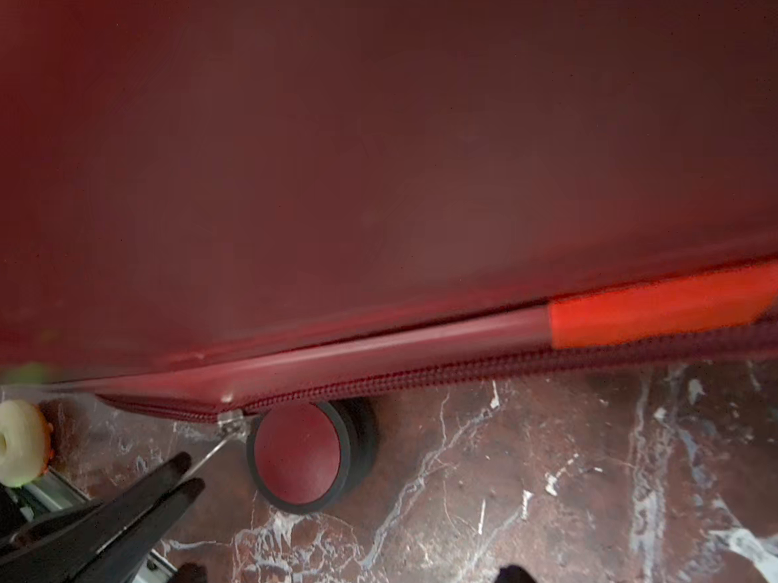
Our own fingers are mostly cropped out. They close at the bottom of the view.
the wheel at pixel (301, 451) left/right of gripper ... left
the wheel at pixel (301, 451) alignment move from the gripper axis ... 24mm to the left / 64mm down
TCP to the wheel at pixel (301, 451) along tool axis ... 111mm
